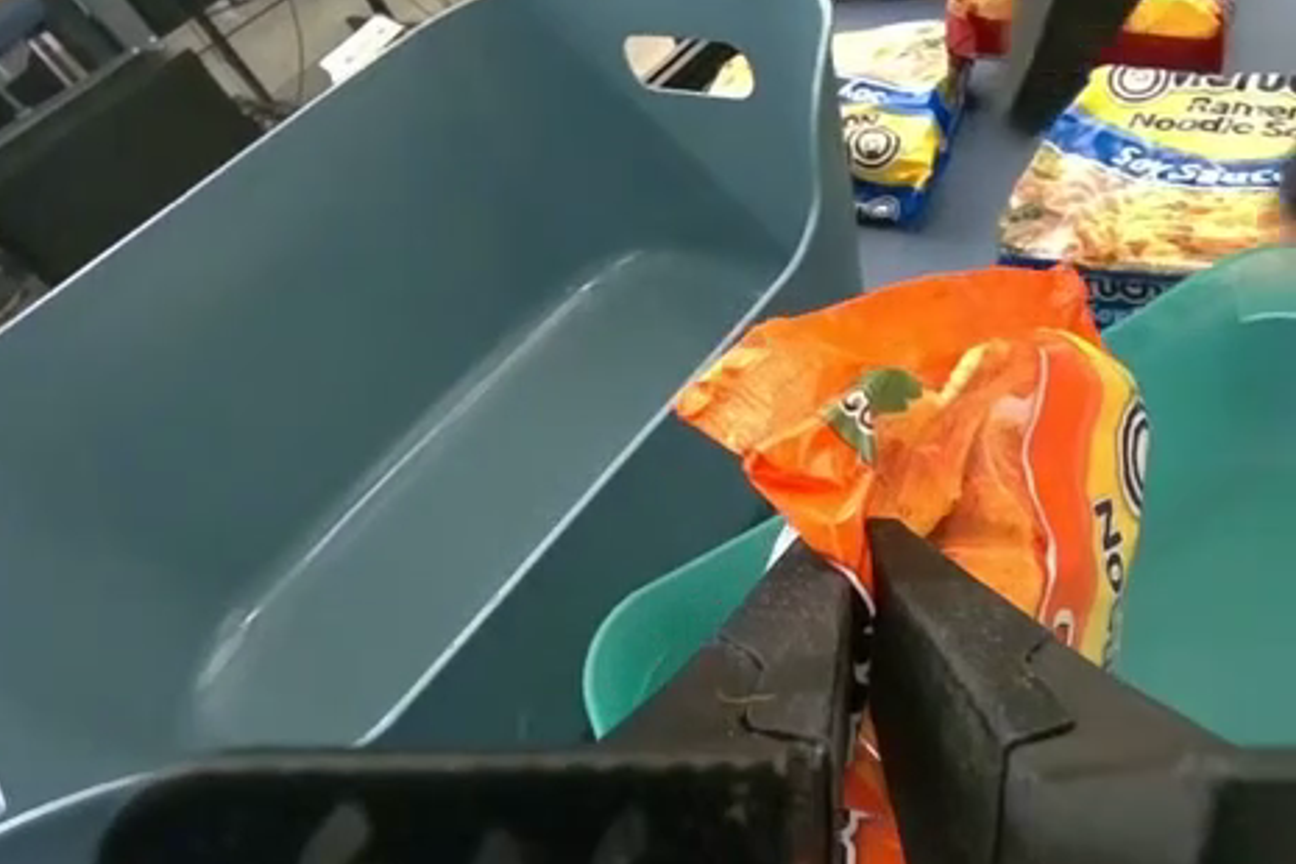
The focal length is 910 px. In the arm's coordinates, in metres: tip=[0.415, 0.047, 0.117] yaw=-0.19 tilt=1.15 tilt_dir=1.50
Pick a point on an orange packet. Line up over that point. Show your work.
Orange packet: at (960, 461)
Going straight down, the gripper lands at: (857, 558)
Gap right in the picture: about 0.014 m
Gap up in the picture: about 0.006 m
Picture right, in the arm's axes = (cos(yaw), sin(yaw)) = (cos(-0.19), sin(-0.19)) = (0.982, -0.189)
Picture up, in the arm's axes = (-sin(yaw), cos(yaw)) = (0.189, 0.982)
Move = gap right * picture right + gap up * picture up = 0.014 * (0.982, -0.189) + 0.006 * (0.189, 0.982) = (0.015, 0.003) m
Goal = tip + move = (0.415, 0.047) + (0.015, 0.003) = (0.430, 0.050) m
Distance to move = sqrt(0.015^2 + 0.003^2) = 0.015 m
Lined up to begin with (within 0.02 m)? 0.015 < 0.02, so yes
